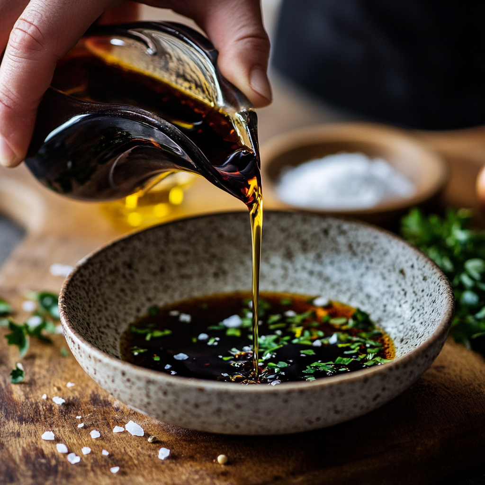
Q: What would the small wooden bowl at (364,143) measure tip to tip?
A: Roughly 10.9 cm at its longest.
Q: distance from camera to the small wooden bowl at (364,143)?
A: 53.2 cm.
